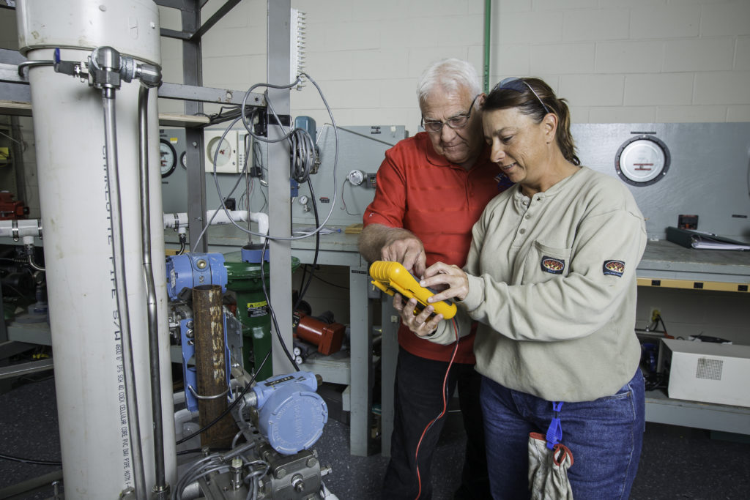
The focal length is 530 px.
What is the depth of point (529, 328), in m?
0.982
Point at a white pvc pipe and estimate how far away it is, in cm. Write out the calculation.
Pixel: (220, 219)
Edge pixels: (163, 218), (268, 219)
Size in the image = sqrt((268 - 163)^2 + (219 - 218)^2) = 105 px
True size ≈ 37.1 cm
Distance = focal length * true size / size in the image = 530 * 37.1 / 105 = 187.3 cm
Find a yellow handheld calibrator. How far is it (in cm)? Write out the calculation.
Pixel: (406, 286)
Edge pixels: (370, 266), (455, 315)
Size in the image = sqrt((455 - 370)^2 + (315 - 266)^2) = 98 px
True size ≈ 18.9 cm
Distance = focal length * true size / size in the image = 530 * 18.9 / 98 = 102.2 cm
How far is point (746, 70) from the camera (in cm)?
241.3
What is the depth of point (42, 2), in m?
0.828
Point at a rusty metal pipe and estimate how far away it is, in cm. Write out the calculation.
Pixel: (211, 366)
Edge pixels: (205, 285), (217, 446)
Size in the image = sqrt((217 - 205)^2 + (446 - 285)^2) = 161 px
True size ≈ 32.7 cm
Distance = focal length * true size / size in the image = 530 * 32.7 / 161 = 107.6 cm
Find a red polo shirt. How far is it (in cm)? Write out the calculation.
Pixel: (433, 215)
Edge pixels: (425, 132), (442, 359)
Size in the image = sqrt((442 - 425)^2 + (359 - 132)^2) = 228 px
True size ≈ 60.4 cm
Distance = focal length * true size / size in the image = 530 * 60.4 / 228 = 140.4 cm
